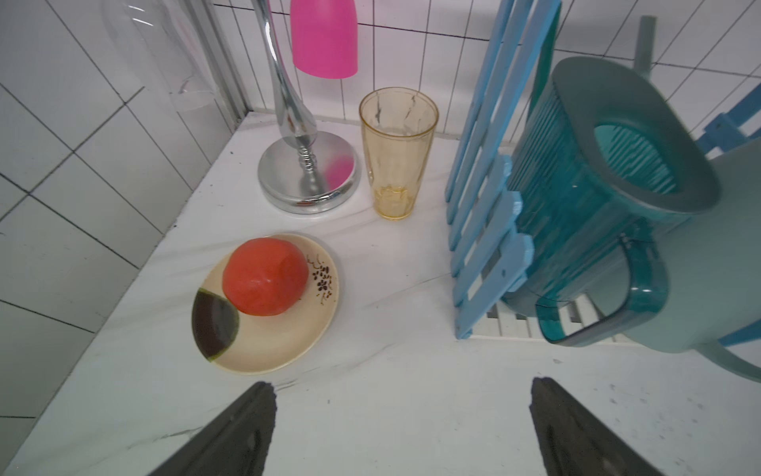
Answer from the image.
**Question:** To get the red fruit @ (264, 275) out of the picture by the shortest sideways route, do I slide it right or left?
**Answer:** Left.

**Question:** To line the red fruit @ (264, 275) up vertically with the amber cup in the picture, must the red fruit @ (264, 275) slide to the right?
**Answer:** Yes.

